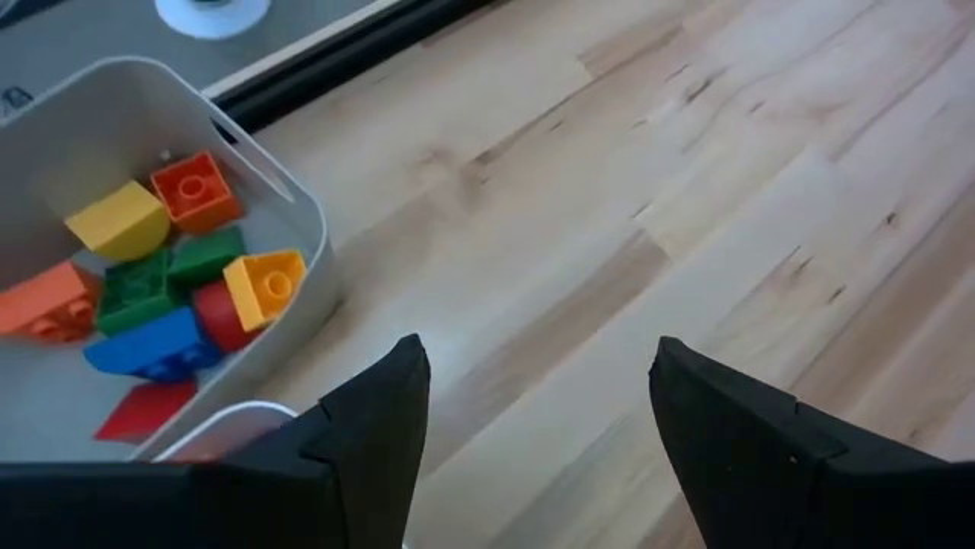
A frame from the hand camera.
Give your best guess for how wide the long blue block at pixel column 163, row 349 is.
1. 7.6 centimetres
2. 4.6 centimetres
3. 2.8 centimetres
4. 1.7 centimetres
3. 2.8 centimetres
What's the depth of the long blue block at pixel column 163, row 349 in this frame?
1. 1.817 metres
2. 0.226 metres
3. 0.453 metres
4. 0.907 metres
2. 0.226 metres
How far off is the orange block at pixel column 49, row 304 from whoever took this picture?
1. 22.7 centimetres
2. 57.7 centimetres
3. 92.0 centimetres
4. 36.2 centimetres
1. 22.7 centimetres
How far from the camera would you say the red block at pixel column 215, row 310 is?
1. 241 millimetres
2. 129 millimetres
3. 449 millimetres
1. 241 millimetres
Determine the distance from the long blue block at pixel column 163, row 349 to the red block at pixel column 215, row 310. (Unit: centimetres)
2.8 centimetres
